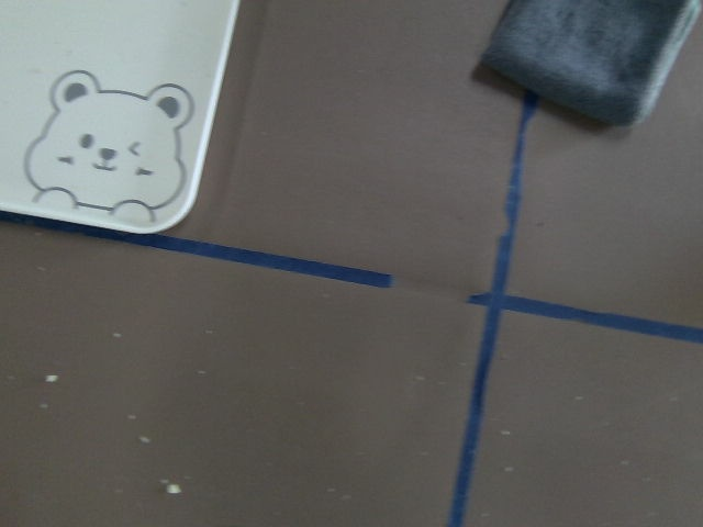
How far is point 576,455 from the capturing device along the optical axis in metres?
0.341

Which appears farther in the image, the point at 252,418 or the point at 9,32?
the point at 9,32

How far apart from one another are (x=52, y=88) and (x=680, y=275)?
0.466 metres

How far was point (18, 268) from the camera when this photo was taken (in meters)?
0.357

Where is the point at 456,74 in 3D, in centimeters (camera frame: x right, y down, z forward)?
(7.5, -13.6, 36.9)

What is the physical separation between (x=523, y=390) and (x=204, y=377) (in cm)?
21.7

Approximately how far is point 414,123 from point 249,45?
0.134m

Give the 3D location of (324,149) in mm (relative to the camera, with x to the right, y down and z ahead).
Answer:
(-20, -80, 362)

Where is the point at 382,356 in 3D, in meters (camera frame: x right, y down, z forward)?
(0.021, 0.065, 0.348)

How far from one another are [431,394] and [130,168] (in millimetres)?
263

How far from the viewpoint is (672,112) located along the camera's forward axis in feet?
1.197

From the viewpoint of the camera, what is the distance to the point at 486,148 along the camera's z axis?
1.190 ft

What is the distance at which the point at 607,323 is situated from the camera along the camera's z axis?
34.9 cm

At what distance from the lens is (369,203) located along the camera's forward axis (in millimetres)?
360

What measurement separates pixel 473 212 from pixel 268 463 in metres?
0.222

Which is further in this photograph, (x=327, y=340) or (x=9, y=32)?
(x=9, y=32)

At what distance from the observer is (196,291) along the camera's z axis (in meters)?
0.354

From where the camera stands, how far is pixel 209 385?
34.7cm

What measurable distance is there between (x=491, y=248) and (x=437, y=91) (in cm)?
12.0

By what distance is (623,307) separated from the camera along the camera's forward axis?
35.0 centimetres
